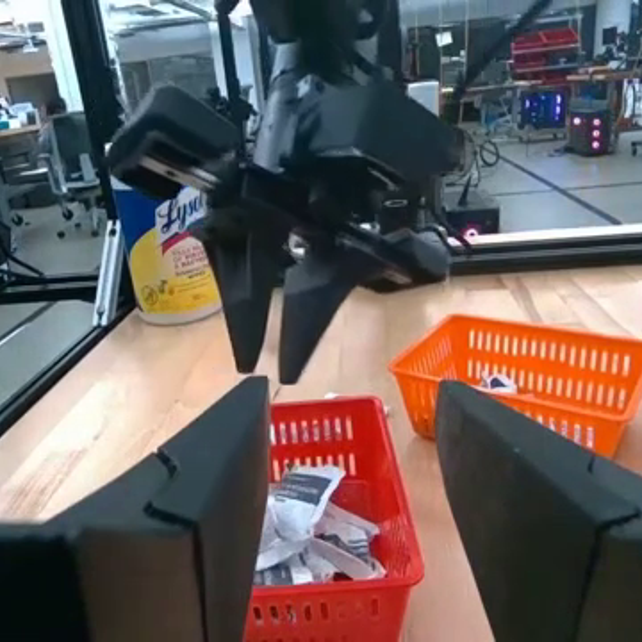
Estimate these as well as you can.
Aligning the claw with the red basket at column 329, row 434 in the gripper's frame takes 0.9 centimeters to the right and 14.4 centimeters down.
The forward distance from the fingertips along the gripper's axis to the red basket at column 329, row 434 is 23.1 centimeters.
